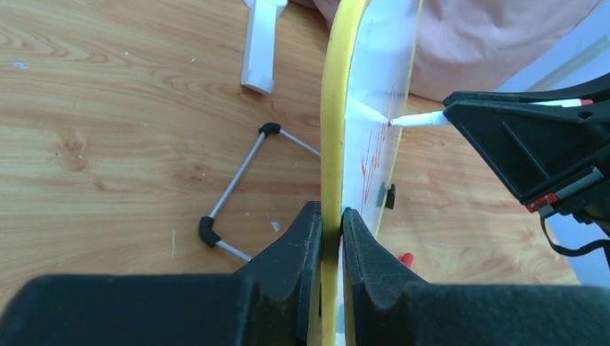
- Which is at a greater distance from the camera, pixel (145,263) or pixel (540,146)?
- pixel (145,263)
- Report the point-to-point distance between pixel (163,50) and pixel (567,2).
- 19.0 inches
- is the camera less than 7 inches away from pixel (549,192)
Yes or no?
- no
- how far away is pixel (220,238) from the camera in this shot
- 12.4 inches
